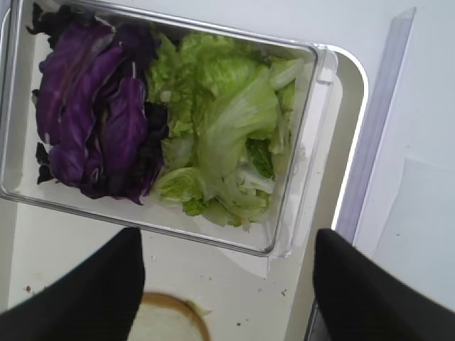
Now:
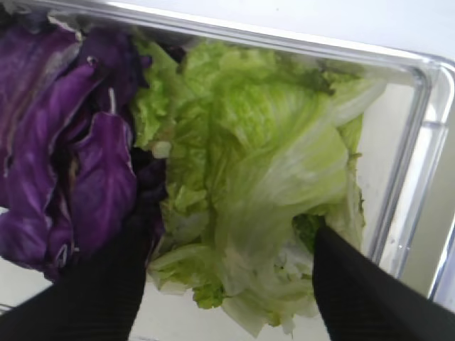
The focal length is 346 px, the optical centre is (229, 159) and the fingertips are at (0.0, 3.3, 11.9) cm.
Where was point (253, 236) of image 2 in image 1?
[220, 149]
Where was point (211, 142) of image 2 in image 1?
[196, 93]
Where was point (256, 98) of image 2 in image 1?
[224, 68]
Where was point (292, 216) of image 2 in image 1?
[244, 135]
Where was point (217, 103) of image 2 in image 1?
[200, 70]
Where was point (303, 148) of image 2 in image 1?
[249, 93]
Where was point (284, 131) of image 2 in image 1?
[240, 86]
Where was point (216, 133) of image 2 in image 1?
[199, 88]
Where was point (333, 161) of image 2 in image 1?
[266, 101]
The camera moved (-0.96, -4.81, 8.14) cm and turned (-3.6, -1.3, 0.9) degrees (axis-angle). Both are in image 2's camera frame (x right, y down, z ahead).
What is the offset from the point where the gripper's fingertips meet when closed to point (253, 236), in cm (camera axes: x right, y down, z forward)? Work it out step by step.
Same point in image 1: (220, 149)
Lens distortion: small
With the camera's turn undone = (220, 149) rotated by (3.6, 1.3, -0.9) degrees = (228, 127)
Shift in y = 127 - 236 = -109 px
Pixels from centre = 127 - 159 = -32 px
Depth = (focal length * move down - pixels from centre * move ahead) / shift = (346 * (-4.81) - (-32) * 8.14) / (-109) = (-1664.26 - (-260.48)) / (-109) = -1403.78 / (-109) = 12.9 cm
Right of the camera = (x - centre x) * depth / focal length = (253 - 229) * 12.9 / 346 = 0.9 cm
Down from the camera = (y - centre y) * depth / focal length = (236 - 159) * 12.9 / 346 = 2.9 cm
From the fingertips = (right, down, depth) - fingertips = (0.9, 2.9, 12.9) - (0.0, 3.3, 11.9) = (0.9, -0.4, 1.0) cm
Would closing now pinch that exact spot? maybe
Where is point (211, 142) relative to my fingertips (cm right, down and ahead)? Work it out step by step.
Same point in image 1: (196, 93)
Lens distortion: small
With the camera's turn undone = (196, 93) rotated by (3.6, 1.3, -0.9) degrees = (202, 71)
Shift in y = 71 - 142 = -71 px
Pixels from centre = 71 - 159 = -88 px
Depth = (focal length * move down - pixels from centre * move ahead) / shift = (346 * (-4.81) - (-88) * 8.14) / (-71) = (-1664.26 - (-716.32)) / (-71) = -947.94 / (-71) = 13.4 cm
Right of the camera = (x - centre x) * depth / focal length = (211 - 229) * 13.4 / 346 = -0.7 cm
Down from the camera = (y - centre y) * depth / focal length = (142 - 159) * 13.4 / 346 = -0.7 cm
From the fingertips = (right, down, depth) - fingertips = (-0.7, -0.7, 13.4) - (0.0, 3.3, 11.9) = (-0.7, -4.0, 1.5) cm
Would closing now pinch that exact spot? no
